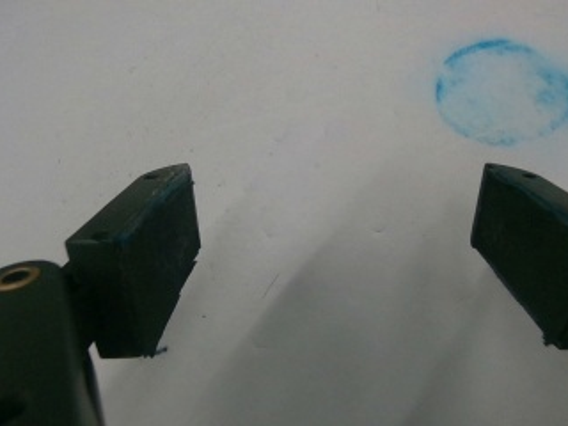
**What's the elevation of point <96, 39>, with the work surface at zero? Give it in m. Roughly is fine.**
0.00 m

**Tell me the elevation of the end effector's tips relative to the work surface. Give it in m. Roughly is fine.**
0.02 m

